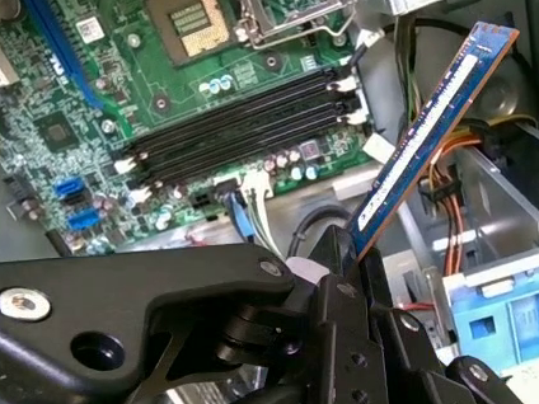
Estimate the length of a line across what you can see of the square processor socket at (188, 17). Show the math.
True size ≈ 4.0 cm
Edges: (157, 30), (219, 5)
Apparent size = √((219 - 157)² + (30 - 5)²) = 67 px
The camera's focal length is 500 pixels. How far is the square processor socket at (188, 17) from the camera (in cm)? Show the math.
Distance from the camera = focal length × true size / apparent size = 500 × 4.0 / 67 = 29.9 cm
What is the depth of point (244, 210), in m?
0.34
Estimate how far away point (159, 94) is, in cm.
31.6
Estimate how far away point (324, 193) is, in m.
0.36
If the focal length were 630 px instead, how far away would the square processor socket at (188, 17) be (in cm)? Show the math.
Distance from the camera = focal length × true size / apparent size = 630 × 4.0 / 67 = 37.6 cm
